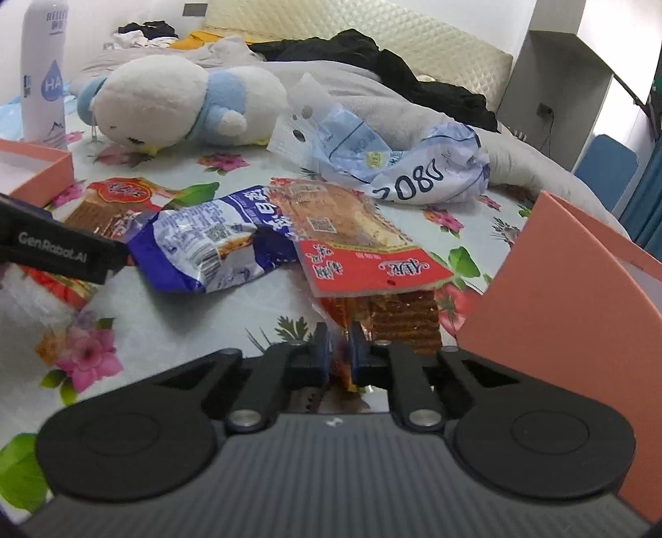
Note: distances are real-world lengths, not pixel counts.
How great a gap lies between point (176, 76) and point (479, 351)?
34.3 cm

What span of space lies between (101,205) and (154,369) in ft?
0.468

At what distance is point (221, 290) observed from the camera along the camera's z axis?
6.90 inches

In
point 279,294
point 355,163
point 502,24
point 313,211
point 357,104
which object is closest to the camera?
point 279,294

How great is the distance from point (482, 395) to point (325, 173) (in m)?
0.290

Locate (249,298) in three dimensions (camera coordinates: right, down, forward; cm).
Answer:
(-5.1, 2.4, 17.7)

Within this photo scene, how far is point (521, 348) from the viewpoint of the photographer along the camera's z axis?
0.427 ft

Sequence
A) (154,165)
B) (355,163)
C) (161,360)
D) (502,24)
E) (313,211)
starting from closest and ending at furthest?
(161,360), (313,211), (154,165), (355,163), (502,24)

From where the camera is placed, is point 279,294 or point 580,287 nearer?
point 580,287

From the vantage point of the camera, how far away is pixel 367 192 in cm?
31.9

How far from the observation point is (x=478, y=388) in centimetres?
6.3

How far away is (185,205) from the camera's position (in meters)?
0.231

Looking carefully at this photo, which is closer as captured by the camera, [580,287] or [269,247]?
[580,287]

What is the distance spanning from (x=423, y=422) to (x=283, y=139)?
0.315 m

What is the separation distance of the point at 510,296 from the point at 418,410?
0.402 feet

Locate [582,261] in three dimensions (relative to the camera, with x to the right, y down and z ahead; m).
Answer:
(0.108, 0.002, 0.102)

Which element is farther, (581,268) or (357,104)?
(357,104)

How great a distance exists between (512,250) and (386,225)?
0.121m

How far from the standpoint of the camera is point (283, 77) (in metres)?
0.363

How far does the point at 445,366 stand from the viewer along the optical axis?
3.12 inches

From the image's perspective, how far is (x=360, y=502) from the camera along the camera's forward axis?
0.117 ft

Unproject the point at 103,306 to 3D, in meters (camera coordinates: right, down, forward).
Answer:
(-0.132, 0.028, 0.136)

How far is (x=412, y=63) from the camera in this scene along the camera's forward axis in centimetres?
139.7
